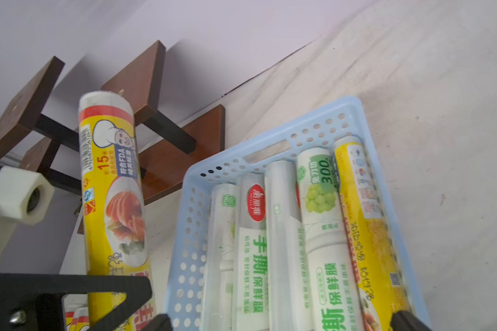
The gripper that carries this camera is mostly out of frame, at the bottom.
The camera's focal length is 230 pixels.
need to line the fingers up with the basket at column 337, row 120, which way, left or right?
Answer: right
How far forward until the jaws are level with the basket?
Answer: 21.2 cm
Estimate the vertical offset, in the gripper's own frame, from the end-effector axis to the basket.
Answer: 4.2 cm up
